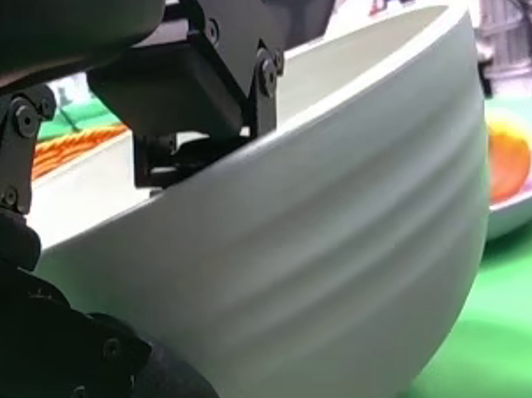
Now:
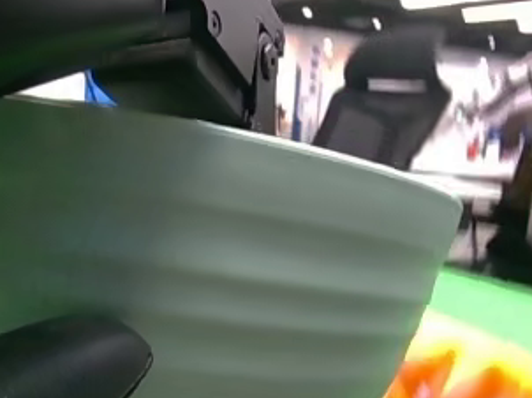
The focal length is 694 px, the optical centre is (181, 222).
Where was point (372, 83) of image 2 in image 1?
out of view
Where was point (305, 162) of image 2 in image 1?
moved
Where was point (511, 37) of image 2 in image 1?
out of view
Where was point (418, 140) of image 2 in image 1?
[324, 14]
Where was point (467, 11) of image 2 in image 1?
out of view
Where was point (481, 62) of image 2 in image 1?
out of view
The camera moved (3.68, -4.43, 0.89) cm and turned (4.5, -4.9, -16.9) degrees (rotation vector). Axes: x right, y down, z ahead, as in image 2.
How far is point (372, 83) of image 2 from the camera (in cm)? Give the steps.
In image 1: out of view, so can't triangulate
Estimated depth: about 209.9 cm
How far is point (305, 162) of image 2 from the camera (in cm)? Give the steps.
In image 1: it moved, so can't triangulate
Estimated depth: about 10.8 cm
